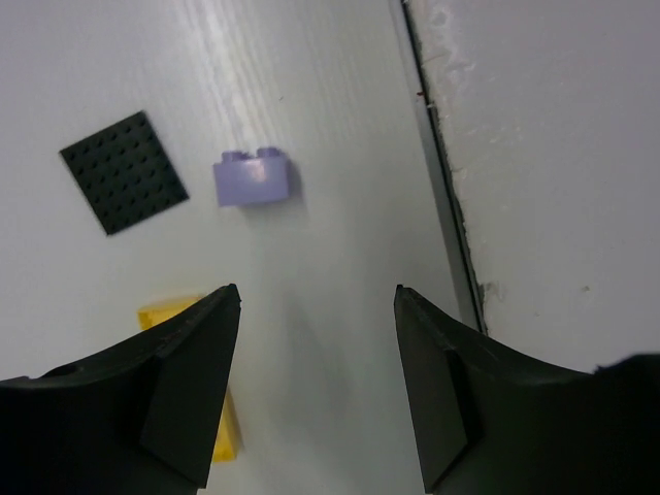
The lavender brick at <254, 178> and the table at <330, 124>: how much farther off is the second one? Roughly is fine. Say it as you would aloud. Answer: three centimetres
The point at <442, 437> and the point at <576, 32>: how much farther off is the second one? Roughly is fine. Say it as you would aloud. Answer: eleven centimetres
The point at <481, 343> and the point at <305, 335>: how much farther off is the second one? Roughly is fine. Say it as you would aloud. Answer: thirteen centimetres
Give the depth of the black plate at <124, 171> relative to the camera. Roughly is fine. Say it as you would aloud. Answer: twenty centimetres
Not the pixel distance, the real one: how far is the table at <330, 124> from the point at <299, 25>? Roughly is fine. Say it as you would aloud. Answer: five centimetres
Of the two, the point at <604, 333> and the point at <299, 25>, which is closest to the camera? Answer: the point at <299, 25>
